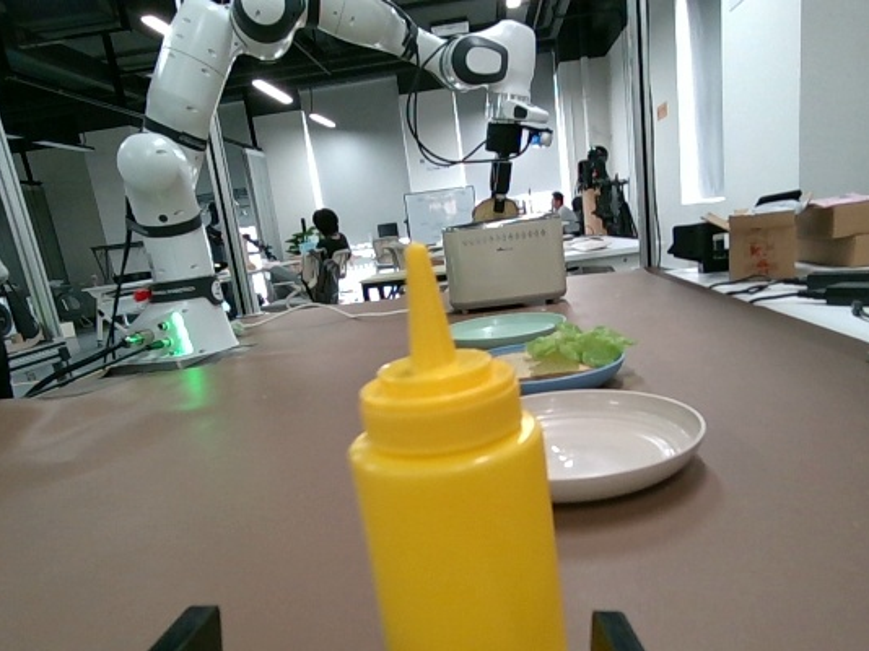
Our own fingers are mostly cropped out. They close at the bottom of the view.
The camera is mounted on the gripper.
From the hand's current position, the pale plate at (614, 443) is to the right.
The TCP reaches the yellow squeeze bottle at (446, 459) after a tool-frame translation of 0.9 cm right, 4.9 cm up and 2.4 cm back.
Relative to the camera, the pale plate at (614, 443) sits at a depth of 47.8 cm.
